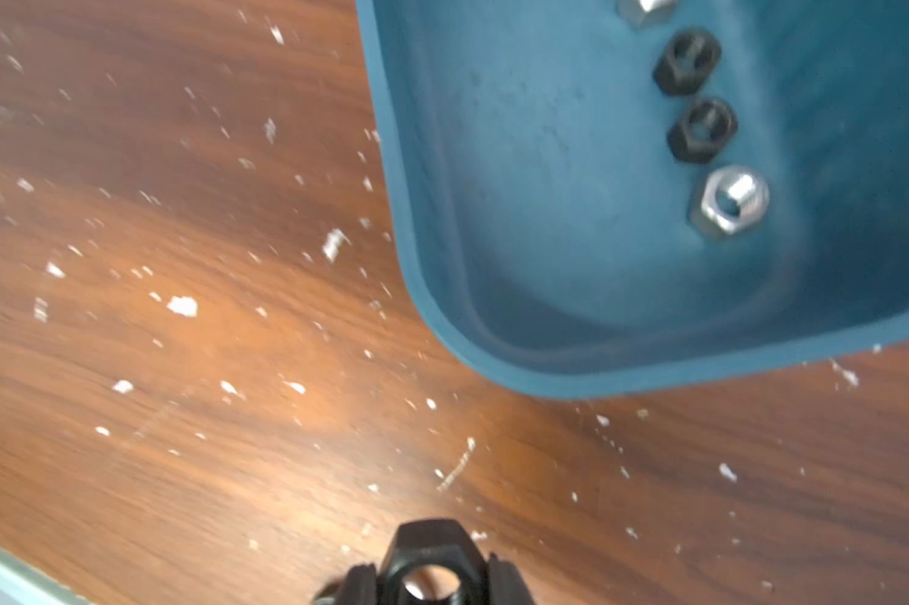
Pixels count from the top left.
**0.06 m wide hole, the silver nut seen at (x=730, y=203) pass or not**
Yes

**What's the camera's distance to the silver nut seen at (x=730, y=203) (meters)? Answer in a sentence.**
That's 0.172 m.

